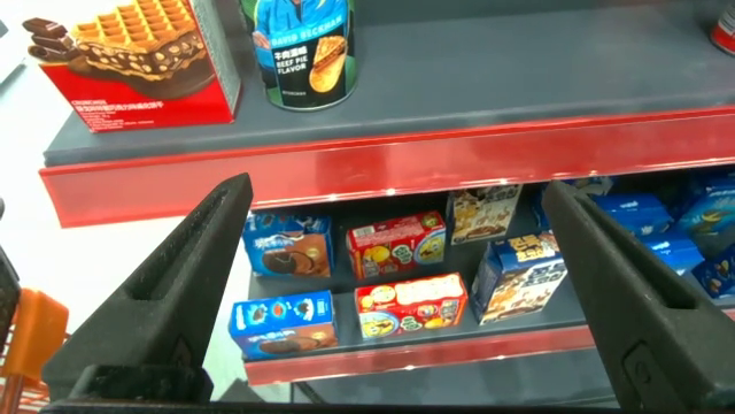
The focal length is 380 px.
(1) Find the difference in distance from the camera, the spot at 56,331 versus the green patterned chip can seen at 301,52. Answer in centimetres. Digits only.
Solution: 11
(2) In terms of depth, which comes first from the camera: the spot at 63,211 or the spot at 510,308?
Solution: spot at 63,211
(3) Is the spot at 474,70 nearer to the point the photo was taken from than the red wafer box seen at 138,58? Return a boolean.
Solution: False
(4) I want the depth gap: how far behind the spot at 196,278 is the spot at 693,52 in centimetres? Digits only.
Solution: 20
(5) Along the viewing direction, how far away is the spot at 391,41 in centimetres? Digits only.
Solution: 31
(6) Distance, the spot at 510,308 to the spot at 63,211 in centimetres? Digits only.
Solution: 53
(7) how far is it the green patterned chip can seen at 301,52 to the red wafer box seen at 138,58
Answer in centimetres. Digits only.
Solution: 9
